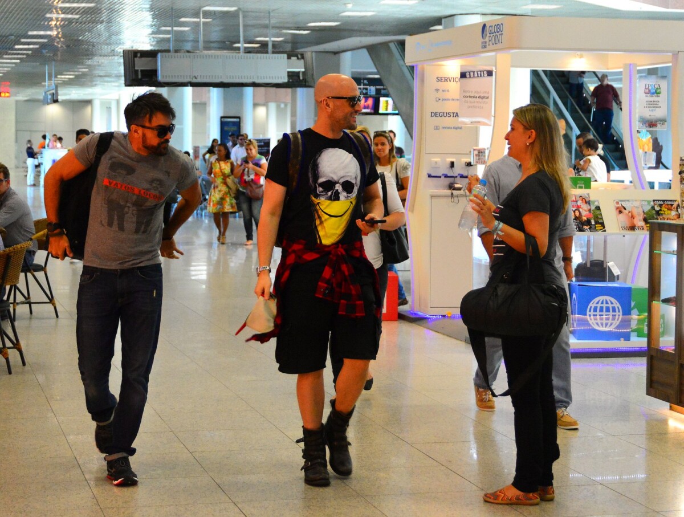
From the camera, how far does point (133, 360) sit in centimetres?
361

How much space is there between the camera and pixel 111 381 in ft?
18.0

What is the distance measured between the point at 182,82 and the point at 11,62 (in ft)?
37.7

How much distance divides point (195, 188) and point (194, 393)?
1.69 meters

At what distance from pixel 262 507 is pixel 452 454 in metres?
1.04

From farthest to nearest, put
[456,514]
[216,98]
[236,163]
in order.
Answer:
[216,98] > [236,163] > [456,514]

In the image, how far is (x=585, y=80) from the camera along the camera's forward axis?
14.5 metres

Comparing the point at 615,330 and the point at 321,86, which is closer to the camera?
the point at 321,86

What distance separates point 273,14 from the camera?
15.3m

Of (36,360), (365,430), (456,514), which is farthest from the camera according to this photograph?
(36,360)

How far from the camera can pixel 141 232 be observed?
142 inches

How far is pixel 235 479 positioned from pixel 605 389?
263 centimetres

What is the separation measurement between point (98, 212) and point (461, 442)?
1.95m

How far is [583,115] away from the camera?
14.7 metres

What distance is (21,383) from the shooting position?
535 cm

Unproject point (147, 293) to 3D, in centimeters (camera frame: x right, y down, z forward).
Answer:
(-77, 14, 361)

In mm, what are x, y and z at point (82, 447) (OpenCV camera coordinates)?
(-1160, 845, 4094)

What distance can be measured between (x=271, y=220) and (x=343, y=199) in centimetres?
29

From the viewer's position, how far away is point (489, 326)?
339 centimetres

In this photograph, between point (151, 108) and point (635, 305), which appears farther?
point (635, 305)

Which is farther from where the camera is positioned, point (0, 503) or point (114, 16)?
point (114, 16)

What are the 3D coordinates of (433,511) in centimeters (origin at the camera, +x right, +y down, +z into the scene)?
(34, 93, 338)

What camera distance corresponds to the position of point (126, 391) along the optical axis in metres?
3.61
